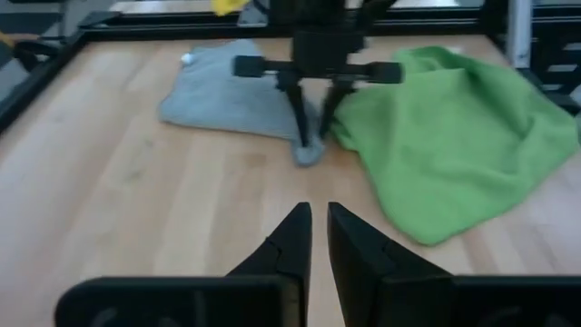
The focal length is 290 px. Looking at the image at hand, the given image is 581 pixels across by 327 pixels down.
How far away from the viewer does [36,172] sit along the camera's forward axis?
0.339 metres

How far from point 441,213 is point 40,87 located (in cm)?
57.2

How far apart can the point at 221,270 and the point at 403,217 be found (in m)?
0.177

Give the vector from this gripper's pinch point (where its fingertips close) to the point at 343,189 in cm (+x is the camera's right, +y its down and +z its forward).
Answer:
(4.4, 0.6, 20.2)

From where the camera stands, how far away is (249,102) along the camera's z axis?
1.262 feet

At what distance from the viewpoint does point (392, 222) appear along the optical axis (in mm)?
284

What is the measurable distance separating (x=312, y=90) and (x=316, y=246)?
240 mm

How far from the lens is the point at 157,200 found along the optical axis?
0.309m

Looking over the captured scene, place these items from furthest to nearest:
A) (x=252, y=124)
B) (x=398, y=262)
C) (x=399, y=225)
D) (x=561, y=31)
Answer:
1. (x=561, y=31)
2. (x=252, y=124)
3. (x=399, y=225)
4. (x=398, y=262)

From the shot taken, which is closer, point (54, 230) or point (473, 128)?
point (54, 230)

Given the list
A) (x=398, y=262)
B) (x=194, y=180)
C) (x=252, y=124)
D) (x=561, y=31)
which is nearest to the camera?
(x=398, y=262)

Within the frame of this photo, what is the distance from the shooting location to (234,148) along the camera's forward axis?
35.5 centimetres

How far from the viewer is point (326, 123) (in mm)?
342

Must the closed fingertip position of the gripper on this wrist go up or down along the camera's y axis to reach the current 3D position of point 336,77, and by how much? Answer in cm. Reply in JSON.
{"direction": "up", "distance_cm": 11.3}

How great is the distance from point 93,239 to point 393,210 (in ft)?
0.963

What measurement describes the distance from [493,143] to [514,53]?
217mm

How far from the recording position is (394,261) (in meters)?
0.064

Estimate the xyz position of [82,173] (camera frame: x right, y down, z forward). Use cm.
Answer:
(-24.3, 0.9, 33.5)

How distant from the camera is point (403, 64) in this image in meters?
0.450

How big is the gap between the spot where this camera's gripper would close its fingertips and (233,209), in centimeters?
20.4

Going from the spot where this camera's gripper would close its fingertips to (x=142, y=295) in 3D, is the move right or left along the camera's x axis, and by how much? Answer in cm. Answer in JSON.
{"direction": "left", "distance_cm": 2.8}

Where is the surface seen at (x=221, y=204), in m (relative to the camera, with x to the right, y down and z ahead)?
(-0.073, 0.040, 0.303)

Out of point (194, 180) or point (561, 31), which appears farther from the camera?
point (561, 31)

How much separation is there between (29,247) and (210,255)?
0.578 feet

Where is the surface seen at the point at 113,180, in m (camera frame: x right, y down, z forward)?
(-0.202, 0.016, 0.328)

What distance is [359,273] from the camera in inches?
2.81
